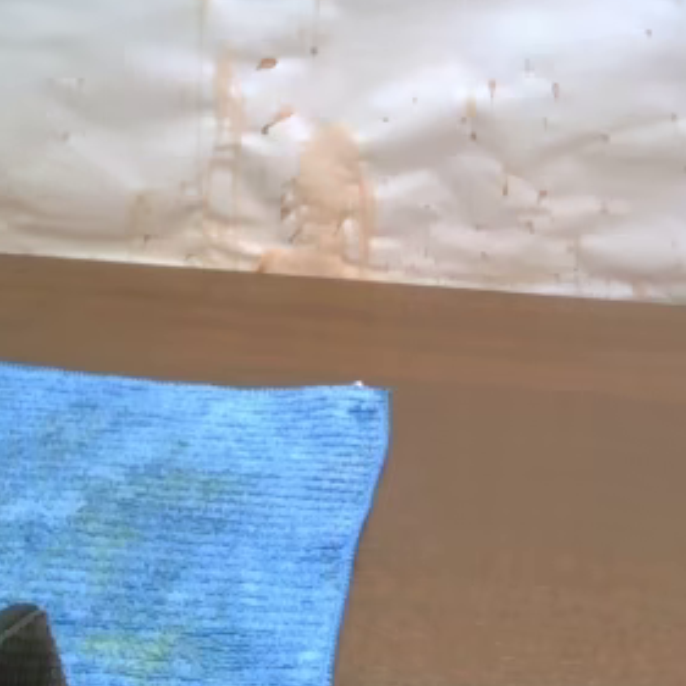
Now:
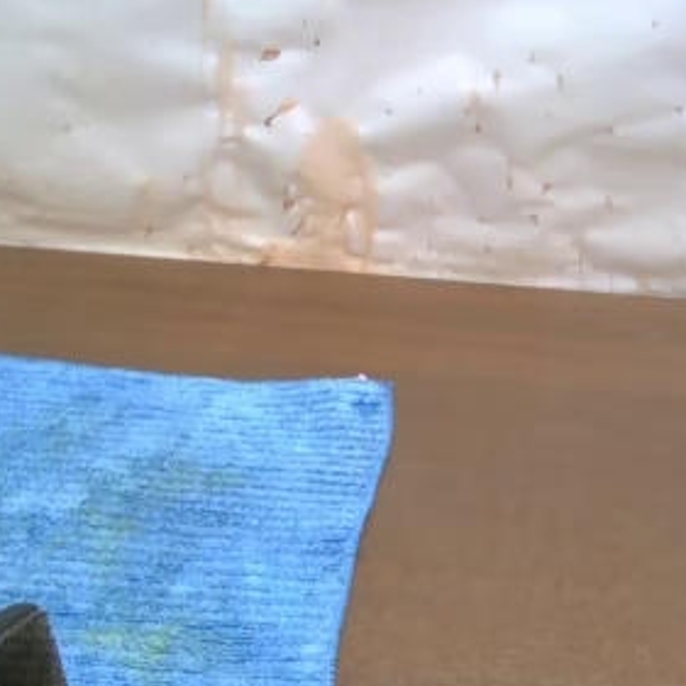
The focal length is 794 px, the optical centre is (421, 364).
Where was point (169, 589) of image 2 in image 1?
[166, 596]
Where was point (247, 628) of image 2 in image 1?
[244, 635]
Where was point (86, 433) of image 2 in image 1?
[83, 440]
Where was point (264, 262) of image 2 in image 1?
[261, 269]
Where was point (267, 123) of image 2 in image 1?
[264, 131]
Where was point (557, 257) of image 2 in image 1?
[553, 264]
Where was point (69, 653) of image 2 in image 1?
[66, 659]
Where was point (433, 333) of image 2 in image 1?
[429, 340]
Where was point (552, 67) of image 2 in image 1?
[548, 75]
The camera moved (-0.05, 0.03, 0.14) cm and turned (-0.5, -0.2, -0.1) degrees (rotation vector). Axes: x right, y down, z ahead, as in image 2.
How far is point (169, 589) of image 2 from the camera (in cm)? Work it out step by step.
In image 1: (166, 596)
Lens distortion: small
With the camera's turn undone = (166, 596) rotated by (0.5, 0.2, 0.1) degrees = (169, 588)
Shift in y = 588 - 589 = -1 px, too small to triangulate
Estimated depth ≈ 32.6 cm
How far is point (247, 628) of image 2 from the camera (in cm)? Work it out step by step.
In image 1: (244, 635)
Lens distortion: small
With the camera's turn undone = (244, 635) rotated by (0.5, 0.2, 0.1) degrees = (247, 627)
Shift in y = 627 - 628 = -1 px, too small to triangulate
Estimated depth ≈ 31.0 cm
